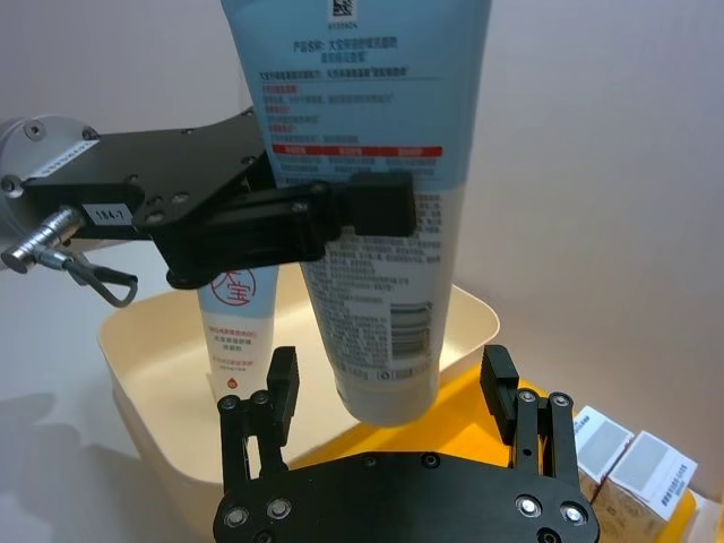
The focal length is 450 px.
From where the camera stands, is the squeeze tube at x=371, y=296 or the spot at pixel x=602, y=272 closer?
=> The squeeze tube at x=371, y=296.
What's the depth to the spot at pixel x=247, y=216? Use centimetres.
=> About 12.8 centimetres from the camera.
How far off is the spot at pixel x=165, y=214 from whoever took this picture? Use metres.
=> I'd say 0.127 metres.
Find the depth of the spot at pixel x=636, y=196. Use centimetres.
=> About 36.7 centimetres.
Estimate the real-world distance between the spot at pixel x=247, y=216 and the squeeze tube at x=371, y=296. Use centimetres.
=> Roughly 5.3 centimetres in a straight line.
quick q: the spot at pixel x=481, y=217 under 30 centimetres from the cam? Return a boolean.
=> False
